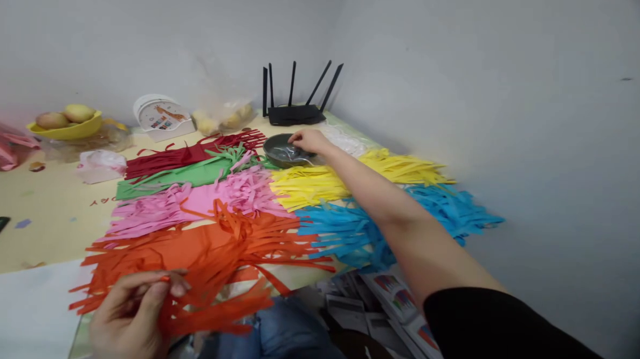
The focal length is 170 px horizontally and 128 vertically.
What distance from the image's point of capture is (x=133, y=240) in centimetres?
23.9

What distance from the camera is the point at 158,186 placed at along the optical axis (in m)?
0.338

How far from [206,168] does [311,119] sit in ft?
1.515

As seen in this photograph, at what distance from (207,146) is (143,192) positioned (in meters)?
0.274

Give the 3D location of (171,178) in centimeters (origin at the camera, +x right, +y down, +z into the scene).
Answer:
(-40.2, -0.2, 37.5)

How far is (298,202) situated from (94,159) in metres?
0.592

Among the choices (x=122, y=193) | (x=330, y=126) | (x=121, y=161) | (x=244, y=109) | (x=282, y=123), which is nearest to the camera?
(x=122, y=193)

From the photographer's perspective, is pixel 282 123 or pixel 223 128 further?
pixel 282 123

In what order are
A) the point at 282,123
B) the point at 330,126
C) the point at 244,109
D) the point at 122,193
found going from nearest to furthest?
the point at 122,193 → the point at 244,109 → the point at 282,123 → the point at 330,126

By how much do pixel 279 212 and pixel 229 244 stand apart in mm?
141

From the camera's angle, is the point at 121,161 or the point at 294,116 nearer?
the point at 121,161

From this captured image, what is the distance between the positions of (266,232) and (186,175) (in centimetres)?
30.6

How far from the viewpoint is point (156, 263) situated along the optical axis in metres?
0.240

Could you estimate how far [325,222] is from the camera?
0.420m

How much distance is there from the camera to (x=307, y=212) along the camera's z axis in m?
0.421

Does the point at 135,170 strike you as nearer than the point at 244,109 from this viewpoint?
Yes

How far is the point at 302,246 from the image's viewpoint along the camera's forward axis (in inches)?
14.51

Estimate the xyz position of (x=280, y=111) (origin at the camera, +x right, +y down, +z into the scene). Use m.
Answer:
(-0.148, -0.360, 0.675)

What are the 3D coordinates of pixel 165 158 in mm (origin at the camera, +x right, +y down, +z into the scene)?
(-457, -87, 402)

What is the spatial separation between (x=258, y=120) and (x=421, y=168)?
1.873ft

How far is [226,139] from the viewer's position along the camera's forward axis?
52.1cm

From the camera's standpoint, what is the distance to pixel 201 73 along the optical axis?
16.97 inches

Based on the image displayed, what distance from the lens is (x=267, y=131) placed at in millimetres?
623
